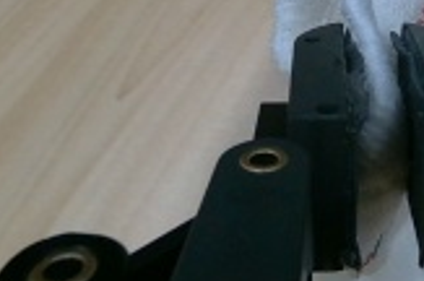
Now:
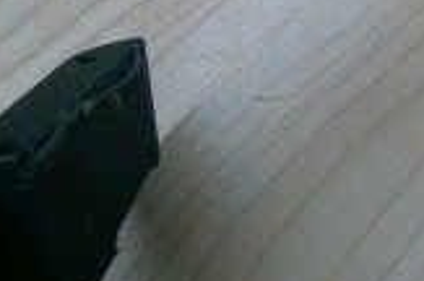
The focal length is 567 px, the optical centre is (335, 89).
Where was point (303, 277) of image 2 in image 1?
out of view
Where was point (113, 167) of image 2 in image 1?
on the gripper
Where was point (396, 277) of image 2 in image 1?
out of view
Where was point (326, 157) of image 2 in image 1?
out of view
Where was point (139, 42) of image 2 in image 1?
on the gripper
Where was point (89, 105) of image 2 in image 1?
on the gripper
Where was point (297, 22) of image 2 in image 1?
out of view
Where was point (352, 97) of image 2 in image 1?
out of view
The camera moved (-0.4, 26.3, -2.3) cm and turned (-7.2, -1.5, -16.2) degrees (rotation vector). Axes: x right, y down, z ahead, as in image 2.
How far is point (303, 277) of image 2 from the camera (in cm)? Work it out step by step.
Match in image 1: out of view, so can't triangulate
Depth: about 9.4 cm
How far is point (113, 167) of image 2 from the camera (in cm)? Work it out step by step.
Match in image 1: it moves with the camera, so can't triangulate
Depth: about 7.8 cm
